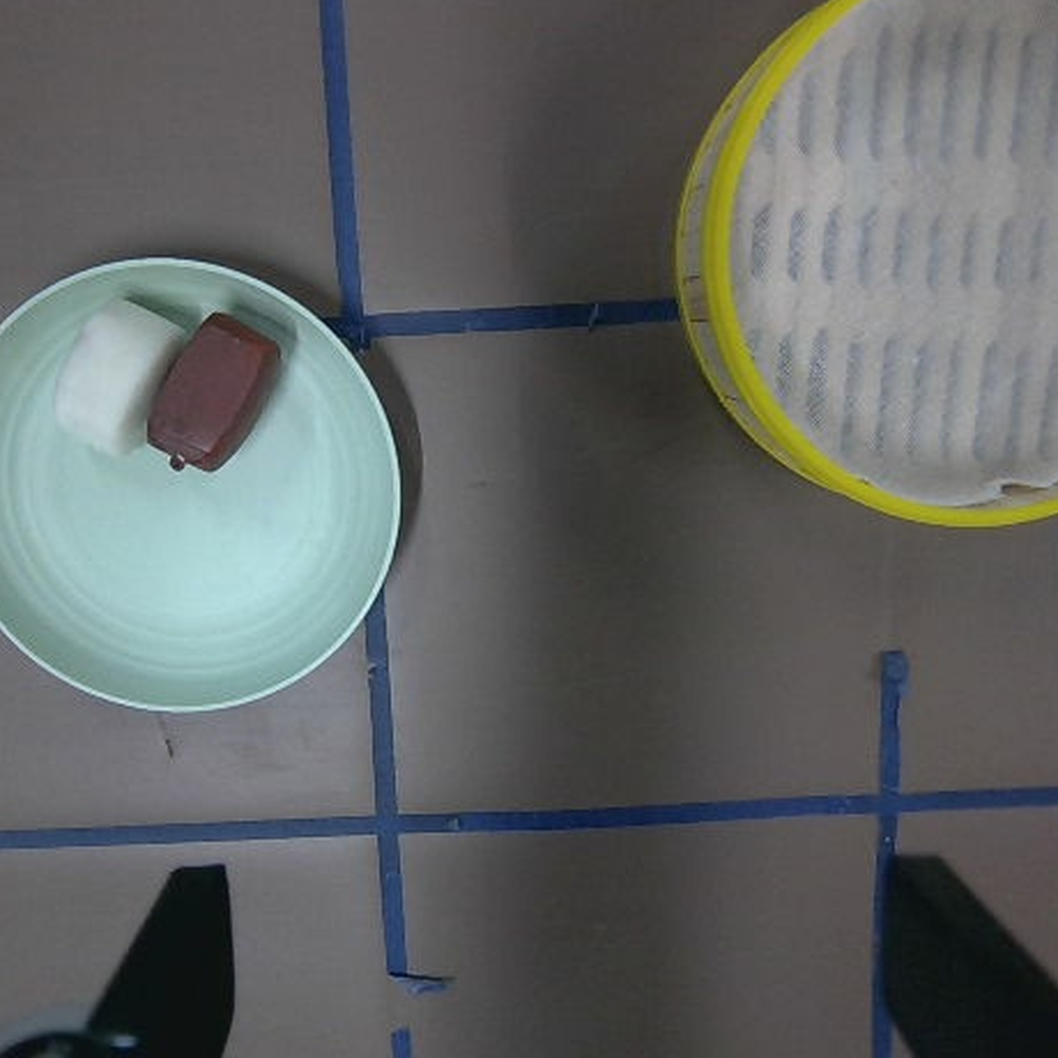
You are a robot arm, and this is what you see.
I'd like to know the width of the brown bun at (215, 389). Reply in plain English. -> The true width of the brown bun at (215, 389) is 0.041 meters.
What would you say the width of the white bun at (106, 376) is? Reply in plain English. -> Width-wise, the white bun at (106, 376) comes in at 0.039 meters.
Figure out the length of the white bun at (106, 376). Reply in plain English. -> Based on the photo, the length of the white bun at (106, 376) is estimated at 0.062 meters.
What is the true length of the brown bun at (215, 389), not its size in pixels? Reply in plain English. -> The estimated length of the brown bun at (215, 389) is 0.067 meters.
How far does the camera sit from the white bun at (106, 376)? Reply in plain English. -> The white bun at (106, 376) lies at roughly 0.445 meters from the camera.
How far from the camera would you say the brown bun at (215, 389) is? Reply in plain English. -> The range from the camera to the brown bun at (215, 389) is 0.442 meters.
